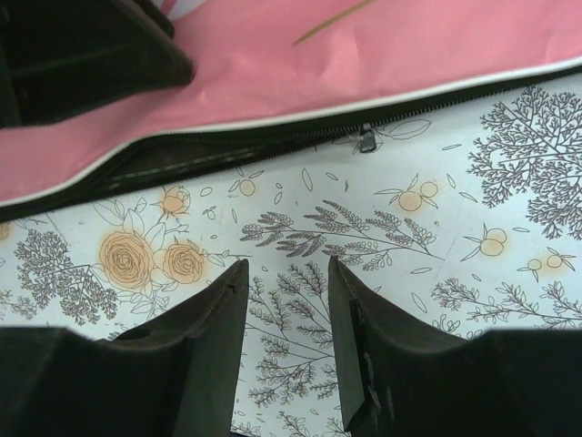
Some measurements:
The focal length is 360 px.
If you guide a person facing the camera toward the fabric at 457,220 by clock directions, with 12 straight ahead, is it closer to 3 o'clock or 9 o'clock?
9 o'clock

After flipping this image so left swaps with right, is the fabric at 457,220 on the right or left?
Left

